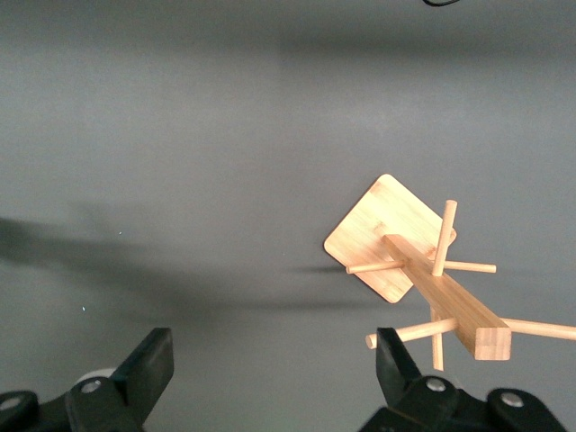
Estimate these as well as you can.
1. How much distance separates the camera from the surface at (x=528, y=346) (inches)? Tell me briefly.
The range from the camera to the surface at (x=528, y=346) is 23.5 in.
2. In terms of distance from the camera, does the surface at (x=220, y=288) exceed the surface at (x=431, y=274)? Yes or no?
yes
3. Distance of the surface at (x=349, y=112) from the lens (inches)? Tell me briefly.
The depth of the surface at (x=349, y=112) is 22.1 in.
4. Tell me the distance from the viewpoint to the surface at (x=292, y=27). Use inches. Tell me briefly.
From the viewpoint of this photo, the surface at (x=292, y=27) is 21.6 in away.
